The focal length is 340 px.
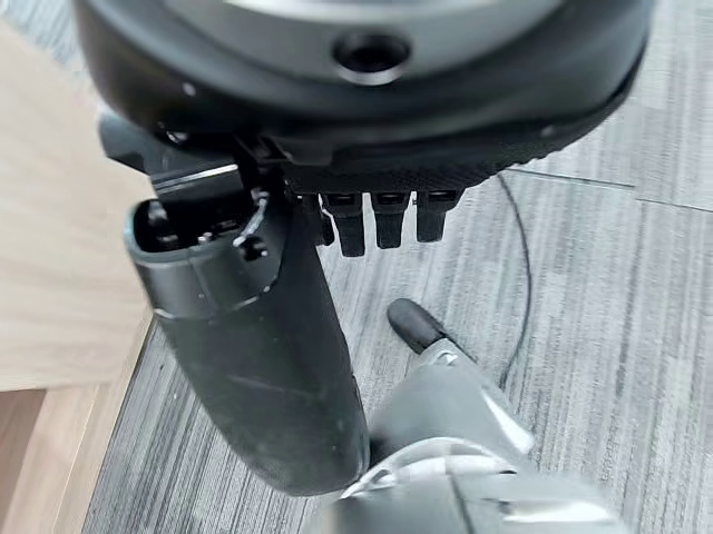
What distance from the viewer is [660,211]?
0.598 meters

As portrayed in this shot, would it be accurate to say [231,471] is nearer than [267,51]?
No

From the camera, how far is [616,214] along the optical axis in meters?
0.606

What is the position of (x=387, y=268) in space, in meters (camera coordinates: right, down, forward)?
(0.060, -0.019, 0.639)

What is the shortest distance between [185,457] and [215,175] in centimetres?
72.9

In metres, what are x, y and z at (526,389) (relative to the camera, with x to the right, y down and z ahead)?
(0.290, 0.190, 0.572)

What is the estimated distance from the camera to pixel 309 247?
3.02 inches

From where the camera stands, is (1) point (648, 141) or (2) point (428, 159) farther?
(1) point (648, 141)

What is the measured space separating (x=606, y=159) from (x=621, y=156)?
0.087 ft

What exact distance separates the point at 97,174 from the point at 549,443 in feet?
2.677

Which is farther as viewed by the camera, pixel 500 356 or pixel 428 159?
pixel 500 356

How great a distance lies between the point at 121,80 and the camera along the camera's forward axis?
50 mm

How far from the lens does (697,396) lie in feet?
1.779

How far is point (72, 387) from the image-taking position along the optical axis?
61.3 cm

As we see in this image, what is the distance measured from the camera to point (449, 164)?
6.4 cm

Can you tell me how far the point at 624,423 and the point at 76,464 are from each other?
3.091ft

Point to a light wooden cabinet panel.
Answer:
(56, 244)

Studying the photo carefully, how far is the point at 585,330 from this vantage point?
57.9 cm
